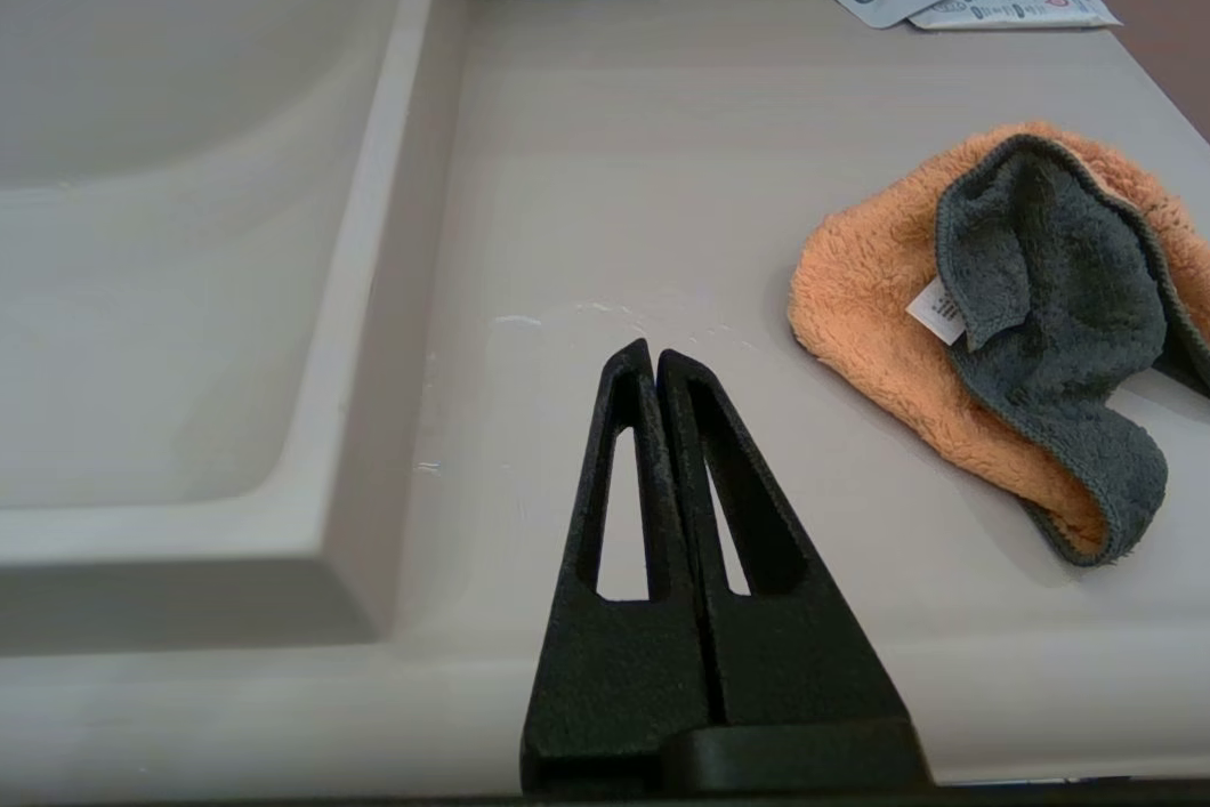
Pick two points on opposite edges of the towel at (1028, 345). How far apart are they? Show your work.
Actual size ≈ 12.3 cm
Edge pixels: (941, 453), (1159, 185)
Size in the image = √((1159 − 941)² + (453 − 185)²) = 345 px
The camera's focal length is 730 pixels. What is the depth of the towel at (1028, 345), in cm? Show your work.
Depth = focal length × actual size / size in the image = 730 × 12.3 / 345 = 26.0 cm
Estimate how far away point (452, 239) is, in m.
0.30
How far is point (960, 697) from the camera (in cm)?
20.2
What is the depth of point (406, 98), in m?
0.28
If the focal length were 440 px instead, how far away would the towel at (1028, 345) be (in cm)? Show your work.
Depth = focal length × actual size / size in the image = 440 × 12.3 / 345 = 15.7 cm
